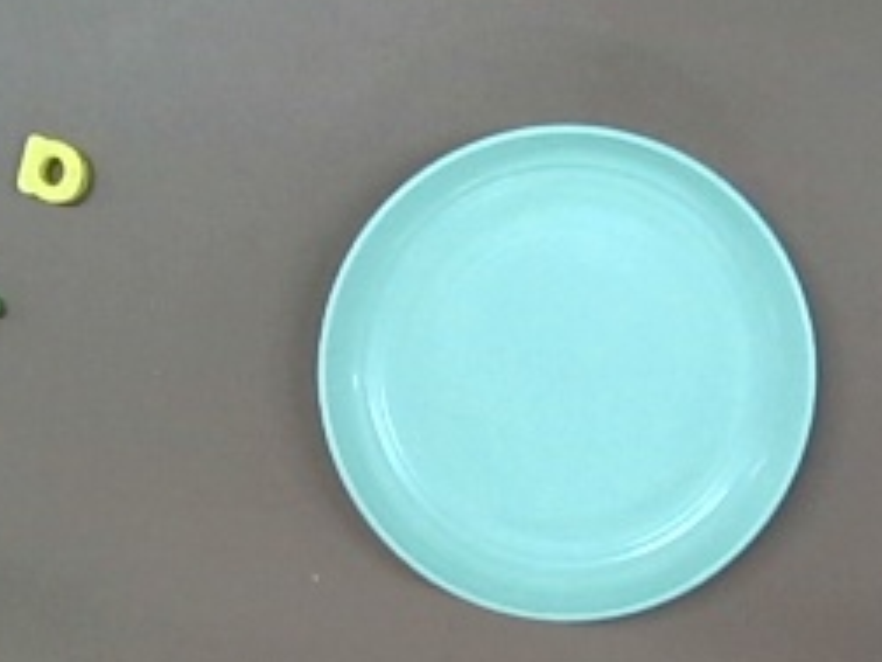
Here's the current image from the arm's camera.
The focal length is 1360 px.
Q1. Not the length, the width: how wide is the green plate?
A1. 20.0 centimetres

